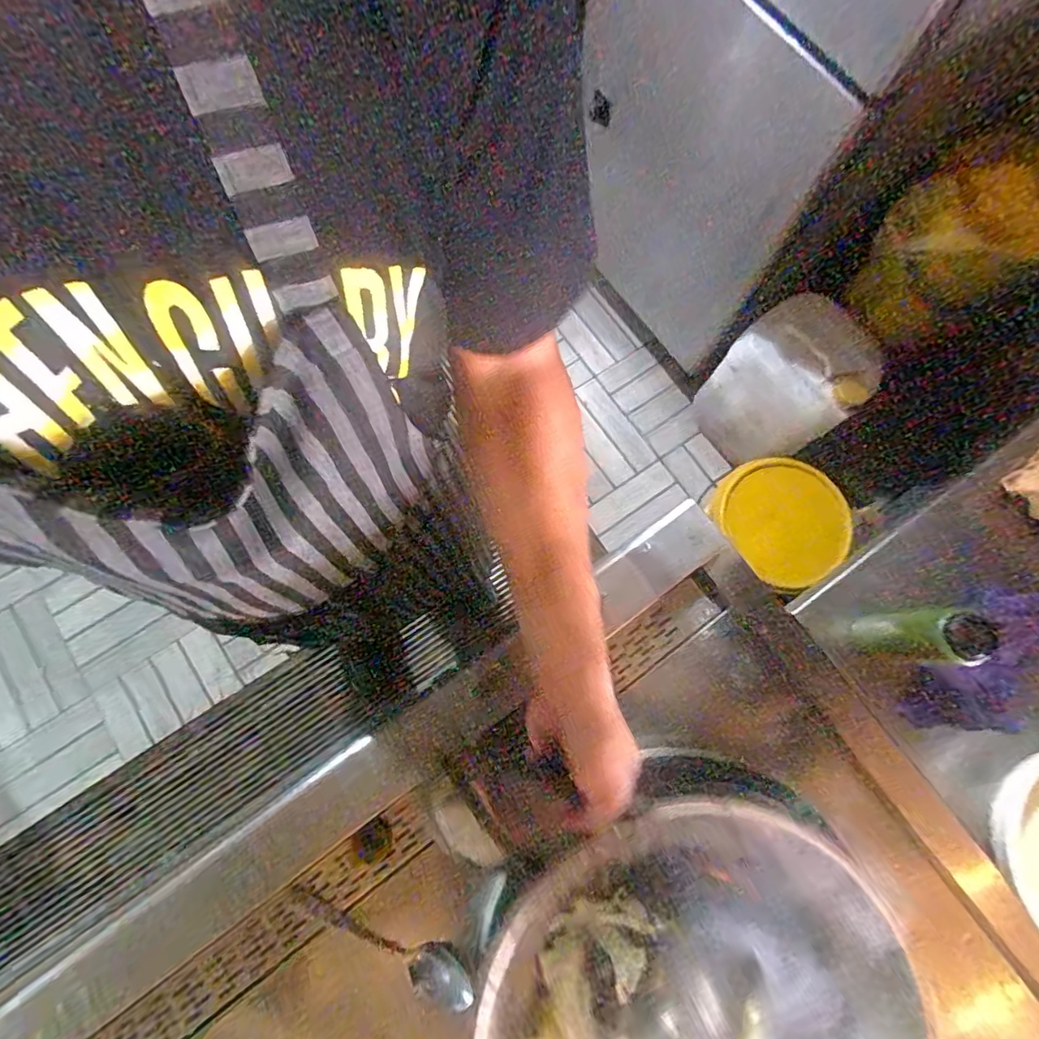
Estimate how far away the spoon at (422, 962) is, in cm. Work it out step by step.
Edges: (292, 888), (475, 993)
True size parallel to the image plane ~ 20.5 cm
Size in pixels = sqrt((475 - 292)**2 + (993 - 888)**2) = 211 px
Focal length ~ 540 px
Distance from the camera = focal length * true size / size in pixels = 540 * 20.5 / 211 = 52.5 cm
